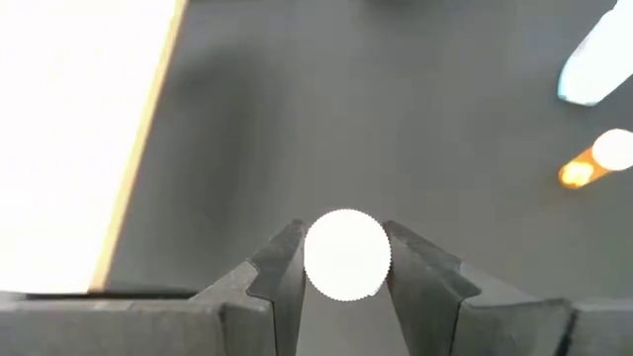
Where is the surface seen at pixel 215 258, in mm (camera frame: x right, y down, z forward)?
(-105, 78, 323)

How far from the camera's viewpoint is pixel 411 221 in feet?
0.98

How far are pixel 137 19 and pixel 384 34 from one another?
0.836ft

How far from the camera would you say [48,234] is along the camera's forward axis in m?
0.19

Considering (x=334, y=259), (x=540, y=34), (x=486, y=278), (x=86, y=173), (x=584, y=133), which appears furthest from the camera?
(x=540, y=34)

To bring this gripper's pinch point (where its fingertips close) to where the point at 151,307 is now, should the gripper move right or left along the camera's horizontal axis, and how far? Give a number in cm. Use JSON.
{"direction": "left", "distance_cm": 2.9}

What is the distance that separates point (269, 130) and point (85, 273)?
0.737 ft

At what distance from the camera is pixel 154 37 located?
228 millimetres

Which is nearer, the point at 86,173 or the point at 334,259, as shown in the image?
the point at 334,259

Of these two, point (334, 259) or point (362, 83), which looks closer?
point (334, 259)

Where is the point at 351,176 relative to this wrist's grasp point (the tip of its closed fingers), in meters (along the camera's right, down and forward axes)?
(0.022, -0.024, 0.214)

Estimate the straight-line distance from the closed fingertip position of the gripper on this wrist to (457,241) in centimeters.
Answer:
21.2

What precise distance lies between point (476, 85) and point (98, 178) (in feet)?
1.12

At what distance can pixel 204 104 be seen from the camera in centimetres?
38.8

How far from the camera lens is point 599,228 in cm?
26.8

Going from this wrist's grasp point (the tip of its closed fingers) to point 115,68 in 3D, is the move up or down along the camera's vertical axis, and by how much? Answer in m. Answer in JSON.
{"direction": "up", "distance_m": 0.099}

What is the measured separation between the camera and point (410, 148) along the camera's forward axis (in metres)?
0.32

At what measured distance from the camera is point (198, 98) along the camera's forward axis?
0.39 m

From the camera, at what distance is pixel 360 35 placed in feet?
1.23

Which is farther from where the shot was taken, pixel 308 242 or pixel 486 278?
pixel 308 242

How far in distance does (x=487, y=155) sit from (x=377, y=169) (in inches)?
4.11

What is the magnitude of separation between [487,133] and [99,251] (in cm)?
32.9

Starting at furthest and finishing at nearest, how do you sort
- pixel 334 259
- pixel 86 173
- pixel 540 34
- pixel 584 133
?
1. pixel 540 34
2. pixel 584 133
3. pixel 86 173
4. pixel 334 259

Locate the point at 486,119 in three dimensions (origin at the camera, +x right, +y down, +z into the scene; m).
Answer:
(0.166, -0.062, 0.316)

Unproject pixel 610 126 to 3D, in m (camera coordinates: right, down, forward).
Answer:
(0.268, -0.051, 0.292)

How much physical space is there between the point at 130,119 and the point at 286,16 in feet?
0.90

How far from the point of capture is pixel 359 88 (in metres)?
0.35
